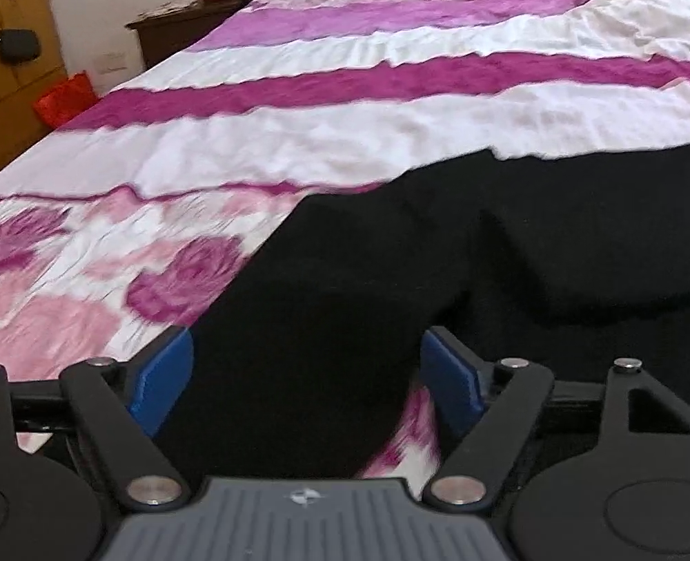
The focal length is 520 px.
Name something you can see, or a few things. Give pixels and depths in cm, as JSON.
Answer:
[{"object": "black garment", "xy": [446, 266], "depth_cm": 27.0}, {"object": "bed cover", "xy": [308, 114], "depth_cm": 55.0}]

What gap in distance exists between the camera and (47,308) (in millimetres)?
307

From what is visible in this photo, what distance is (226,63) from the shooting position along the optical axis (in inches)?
35.06

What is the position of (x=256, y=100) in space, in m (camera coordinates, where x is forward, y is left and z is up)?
(0.655, 0.118, 0.240)

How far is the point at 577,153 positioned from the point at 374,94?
0.908ft

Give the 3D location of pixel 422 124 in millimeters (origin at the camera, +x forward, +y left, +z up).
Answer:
(482, -77, 149)

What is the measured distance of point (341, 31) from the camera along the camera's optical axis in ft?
3.341

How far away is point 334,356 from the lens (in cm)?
24.4

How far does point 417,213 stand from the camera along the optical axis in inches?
13.79

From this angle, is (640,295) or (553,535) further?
(640,295)

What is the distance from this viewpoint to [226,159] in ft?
1.585

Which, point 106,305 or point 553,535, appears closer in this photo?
point 553,535

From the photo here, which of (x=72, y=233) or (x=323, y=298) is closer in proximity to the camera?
(x=323, y=298)

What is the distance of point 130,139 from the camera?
599 millimetres

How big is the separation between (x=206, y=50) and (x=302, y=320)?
972mm

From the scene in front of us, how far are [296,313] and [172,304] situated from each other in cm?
9.4

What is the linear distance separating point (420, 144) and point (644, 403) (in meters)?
0.394

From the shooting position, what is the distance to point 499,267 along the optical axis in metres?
0.282
